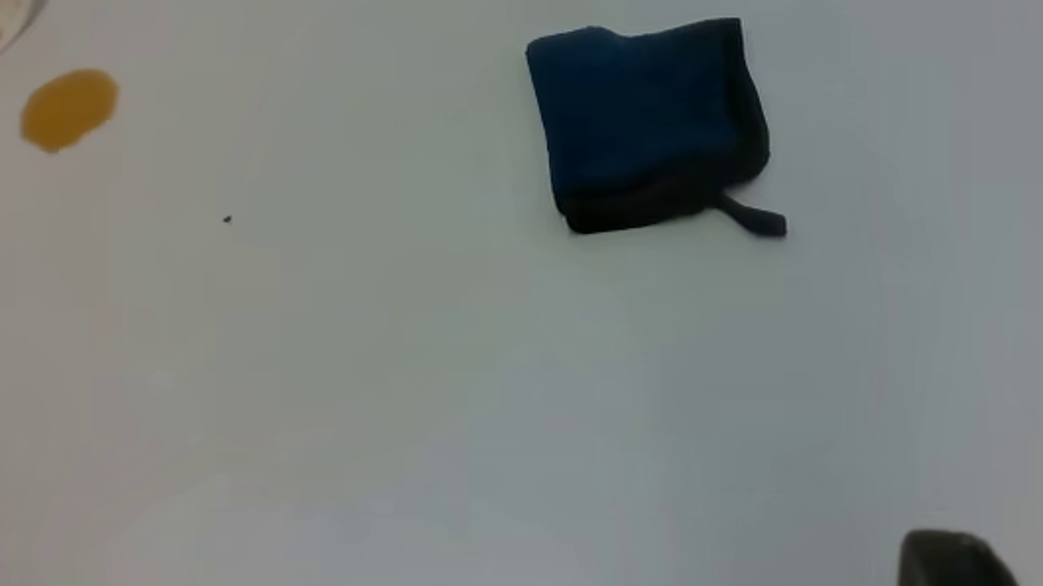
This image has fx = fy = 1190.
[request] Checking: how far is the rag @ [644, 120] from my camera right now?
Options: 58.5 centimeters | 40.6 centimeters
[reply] 58.5 centimeters
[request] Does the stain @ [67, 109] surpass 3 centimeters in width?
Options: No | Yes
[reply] Yes
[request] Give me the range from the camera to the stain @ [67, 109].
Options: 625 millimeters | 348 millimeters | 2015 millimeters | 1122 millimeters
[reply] 625 millimeters
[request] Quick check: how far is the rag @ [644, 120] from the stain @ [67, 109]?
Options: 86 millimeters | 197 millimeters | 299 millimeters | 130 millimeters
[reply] 299 millimeters
